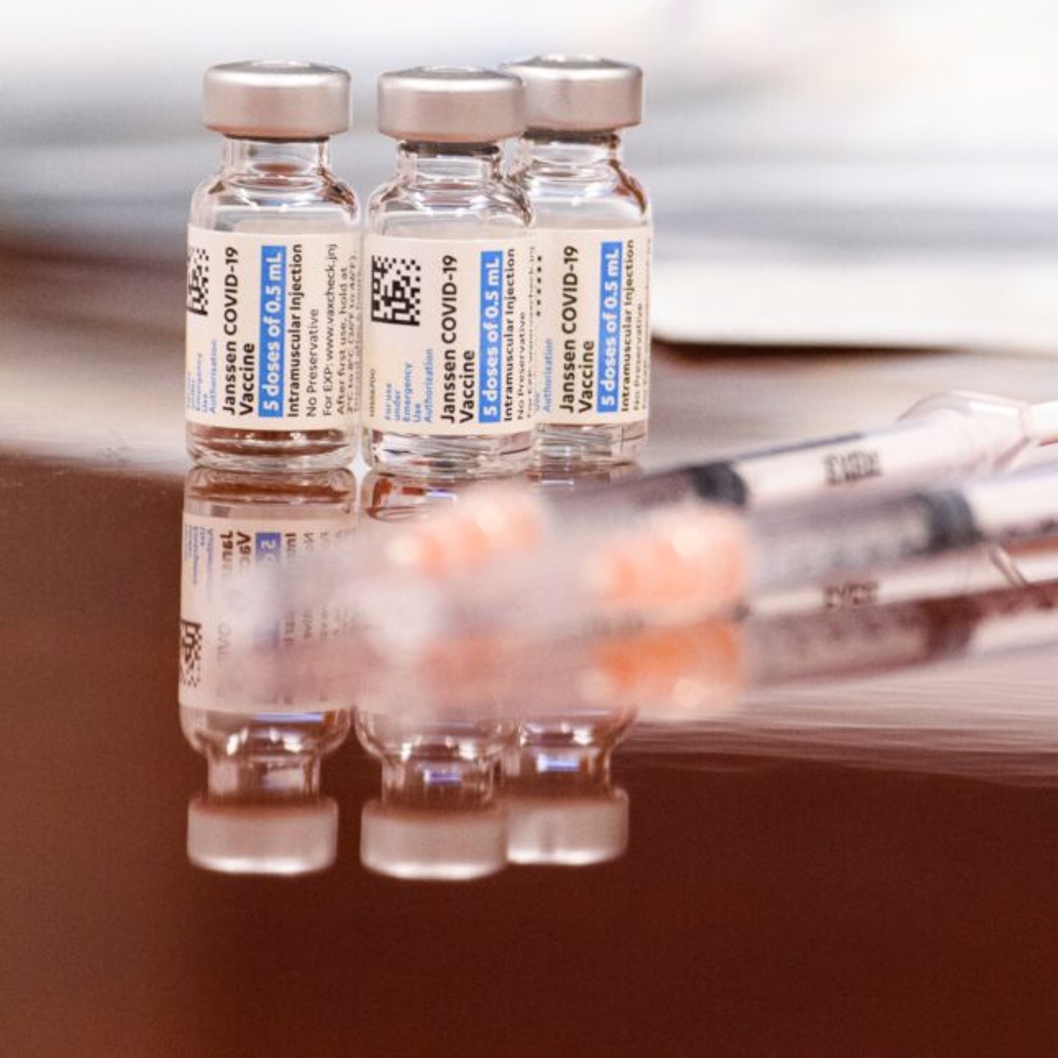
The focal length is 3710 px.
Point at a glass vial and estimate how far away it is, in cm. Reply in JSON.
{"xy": [448, 281], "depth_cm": 33.5}
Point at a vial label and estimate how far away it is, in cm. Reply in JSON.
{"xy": [271, 330], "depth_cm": 33.8}
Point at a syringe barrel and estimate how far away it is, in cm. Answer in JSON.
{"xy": [855, 537], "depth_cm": 31.5}
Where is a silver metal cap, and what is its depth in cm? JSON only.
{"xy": [276, 99], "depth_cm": 33.0}
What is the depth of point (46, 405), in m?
0.376
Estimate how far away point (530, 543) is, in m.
0.300
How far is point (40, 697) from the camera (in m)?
0.282
